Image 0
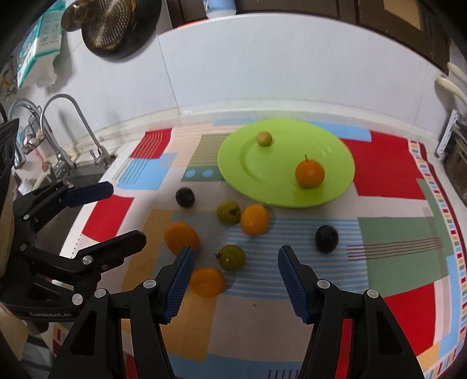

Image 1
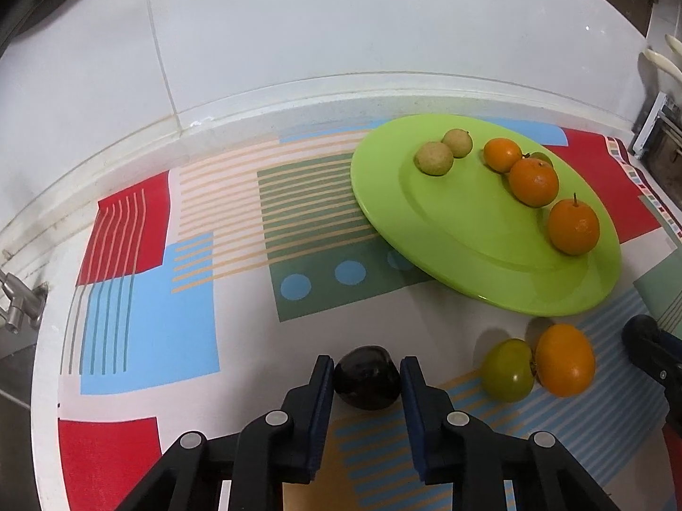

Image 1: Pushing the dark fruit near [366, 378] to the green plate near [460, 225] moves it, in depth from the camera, farther
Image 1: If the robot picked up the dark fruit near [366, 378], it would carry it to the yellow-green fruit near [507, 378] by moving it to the right in the frame.
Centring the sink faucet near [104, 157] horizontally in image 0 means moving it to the right.
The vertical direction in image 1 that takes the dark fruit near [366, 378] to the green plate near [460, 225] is up.
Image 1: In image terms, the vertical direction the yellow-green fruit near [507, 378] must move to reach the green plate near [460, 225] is up.
